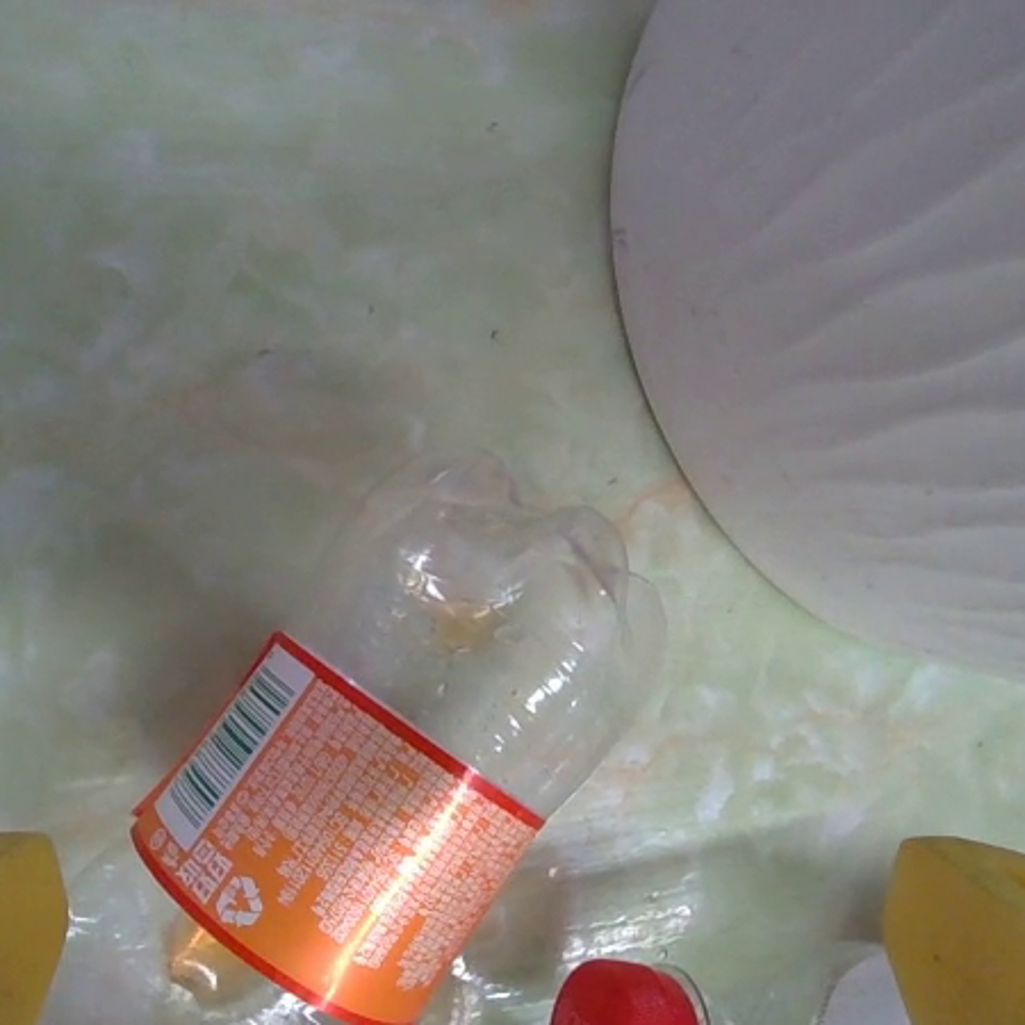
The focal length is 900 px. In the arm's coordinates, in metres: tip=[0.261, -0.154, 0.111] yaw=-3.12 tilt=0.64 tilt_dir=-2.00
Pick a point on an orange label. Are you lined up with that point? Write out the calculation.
Orange label: at (317, 832)
Spot straight below the gripper: (389, 760)
Offset right in the picture ≈ -0.010 m
Offset up in the picture ≈ -0.011 m
Picture right, in the arm's axes = (cos(yaw), sin(yaw)) = (cos(-3.12), sin(-3.12)) = (-1.000, -0.022)
Picture up, in the arm's axes = (-sin(yaw), cos(yaw)) = (0.022, -1.000)
Move = offset right * picture right + offset up * picture up = -0.010 * (-1.000, -0.022) + (-0.011) * (0.022, -1.000) = (0.010, 0.011) m
Goal = tip + move = (0.261, -0.154) + (0.010, 0.011) = (0.271, -0.143) m
Distance to move = sqrt(0.010^2 + 0.011^2) = 0.015 m
Lined up (within 0.02 m)? 0.015 < 0.02, so yes
